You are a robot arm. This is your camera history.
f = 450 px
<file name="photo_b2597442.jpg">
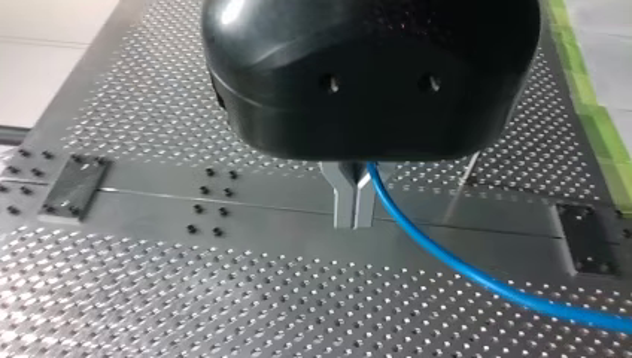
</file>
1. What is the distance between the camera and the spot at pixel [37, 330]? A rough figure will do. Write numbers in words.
Four hundred fifty millimetres
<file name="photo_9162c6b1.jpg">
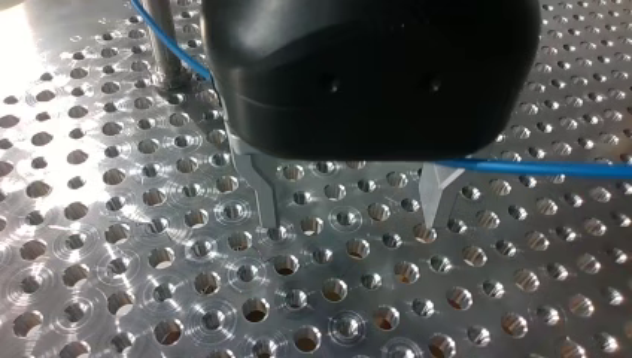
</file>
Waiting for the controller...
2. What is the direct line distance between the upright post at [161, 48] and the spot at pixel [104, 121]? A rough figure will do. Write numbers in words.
Forty-two millimetres
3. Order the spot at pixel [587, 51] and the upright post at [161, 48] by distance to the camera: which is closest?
The upright post at [161, 48]
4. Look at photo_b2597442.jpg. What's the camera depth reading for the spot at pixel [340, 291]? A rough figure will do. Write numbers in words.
Four hundred ninety-three millimetres
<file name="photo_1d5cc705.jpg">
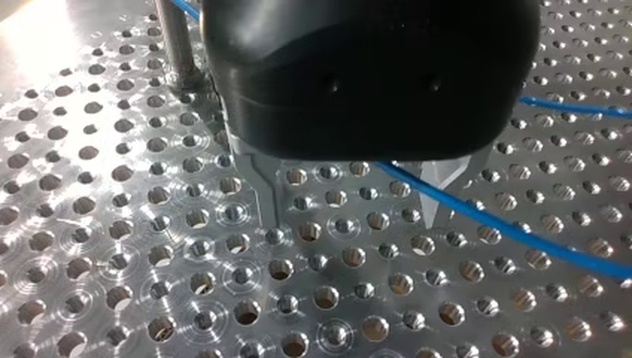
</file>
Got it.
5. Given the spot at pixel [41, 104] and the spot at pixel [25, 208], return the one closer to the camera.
The spot at pixel [25, 208]
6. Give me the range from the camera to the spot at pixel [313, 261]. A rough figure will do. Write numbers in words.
One hundred seventy-three millimetres
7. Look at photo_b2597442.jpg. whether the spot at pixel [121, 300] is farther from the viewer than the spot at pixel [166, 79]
No
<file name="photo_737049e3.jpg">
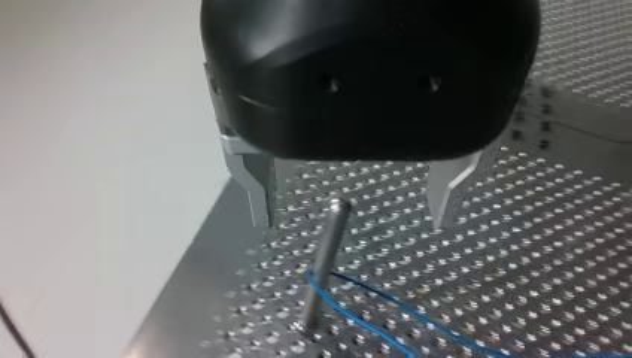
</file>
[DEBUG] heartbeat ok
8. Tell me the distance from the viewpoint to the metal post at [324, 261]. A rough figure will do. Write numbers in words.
Two hundred fifty-eight millimetres
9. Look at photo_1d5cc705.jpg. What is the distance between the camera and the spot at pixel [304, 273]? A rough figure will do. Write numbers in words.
One hundred sixty-nine millimetres
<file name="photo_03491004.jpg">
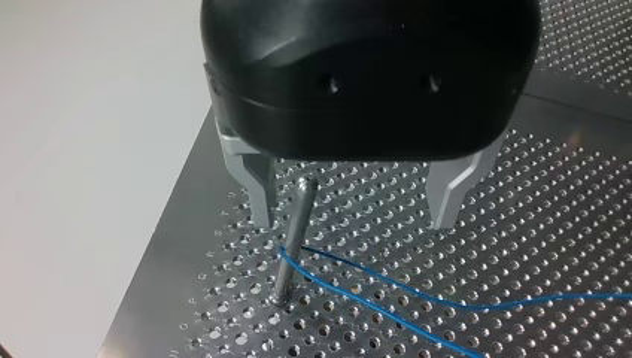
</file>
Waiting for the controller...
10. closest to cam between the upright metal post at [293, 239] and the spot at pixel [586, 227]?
The upright metal post at [293, 239]
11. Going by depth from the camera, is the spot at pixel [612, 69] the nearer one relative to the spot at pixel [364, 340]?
No
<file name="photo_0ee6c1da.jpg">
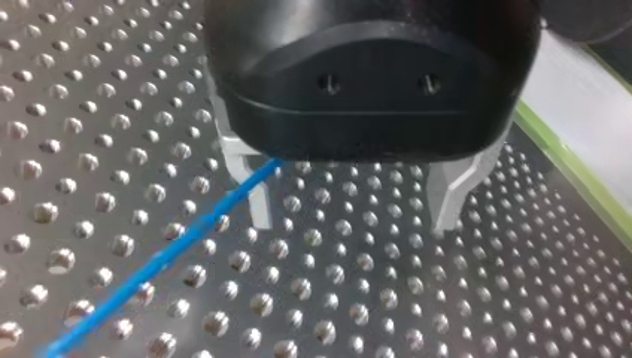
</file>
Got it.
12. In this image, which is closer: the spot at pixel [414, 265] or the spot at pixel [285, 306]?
The spot at pixel [285, 306]
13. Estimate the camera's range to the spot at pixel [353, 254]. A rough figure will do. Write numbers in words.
Two hundred sixteen millimetres
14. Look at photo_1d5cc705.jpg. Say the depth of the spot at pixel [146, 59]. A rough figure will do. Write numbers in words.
Two hundred thirty-six millimetres
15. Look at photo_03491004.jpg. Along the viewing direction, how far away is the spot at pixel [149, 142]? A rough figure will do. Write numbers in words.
Four hundred twenty-five millimetres
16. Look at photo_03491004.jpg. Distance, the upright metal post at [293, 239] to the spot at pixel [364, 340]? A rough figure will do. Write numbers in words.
One hundred twenty-eight millimetres
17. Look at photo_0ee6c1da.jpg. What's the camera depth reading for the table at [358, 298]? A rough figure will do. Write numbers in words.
Two hundred one millimetres
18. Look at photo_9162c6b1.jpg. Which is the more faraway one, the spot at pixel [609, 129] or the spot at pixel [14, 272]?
The spot at pixel [609, 129]
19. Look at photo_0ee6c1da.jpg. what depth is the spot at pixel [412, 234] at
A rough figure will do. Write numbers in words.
Two hundred forty-three millimetres
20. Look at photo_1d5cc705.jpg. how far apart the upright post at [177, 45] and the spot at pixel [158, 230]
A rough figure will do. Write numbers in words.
Eighty-seven millimetres
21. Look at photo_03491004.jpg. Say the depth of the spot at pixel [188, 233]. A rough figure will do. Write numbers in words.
Three hundred seventy-six millimetres
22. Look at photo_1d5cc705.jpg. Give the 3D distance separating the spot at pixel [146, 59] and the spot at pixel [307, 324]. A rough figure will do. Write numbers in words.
One hundred sixty-three millimetres
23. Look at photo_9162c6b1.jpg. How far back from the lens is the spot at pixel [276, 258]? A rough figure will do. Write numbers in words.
One hundred sixty-eight millimetres
